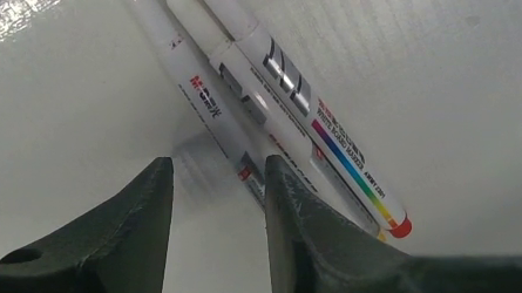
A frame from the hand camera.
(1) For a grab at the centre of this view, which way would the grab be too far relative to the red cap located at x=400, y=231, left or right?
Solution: left
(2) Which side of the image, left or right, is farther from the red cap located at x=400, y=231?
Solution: left
